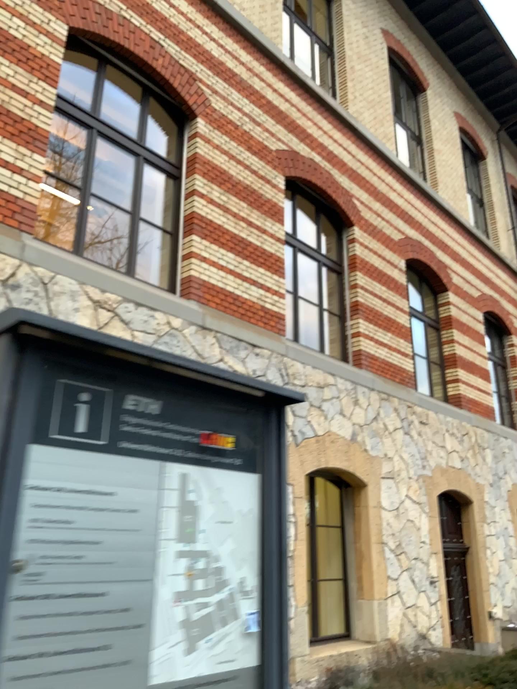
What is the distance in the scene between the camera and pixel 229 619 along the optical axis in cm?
177

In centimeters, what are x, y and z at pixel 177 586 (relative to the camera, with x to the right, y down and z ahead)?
(-23, 72, 166)

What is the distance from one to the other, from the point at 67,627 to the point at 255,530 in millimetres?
715

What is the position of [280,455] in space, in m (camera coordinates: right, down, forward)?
(0.08, 0.42, 2.07)

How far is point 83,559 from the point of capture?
1.47 m

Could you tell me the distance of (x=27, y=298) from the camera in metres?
4.56

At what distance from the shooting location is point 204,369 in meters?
1.83

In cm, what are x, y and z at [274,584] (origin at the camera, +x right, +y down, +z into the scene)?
(6, 81, 190)

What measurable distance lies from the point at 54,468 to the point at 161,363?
0.44 meters

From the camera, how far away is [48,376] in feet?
4.93

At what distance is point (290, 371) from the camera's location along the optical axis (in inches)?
88.0

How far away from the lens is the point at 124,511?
1.59 meters

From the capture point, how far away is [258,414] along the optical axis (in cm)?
208

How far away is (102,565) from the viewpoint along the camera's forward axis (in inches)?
59.1

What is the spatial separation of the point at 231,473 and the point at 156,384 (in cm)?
41
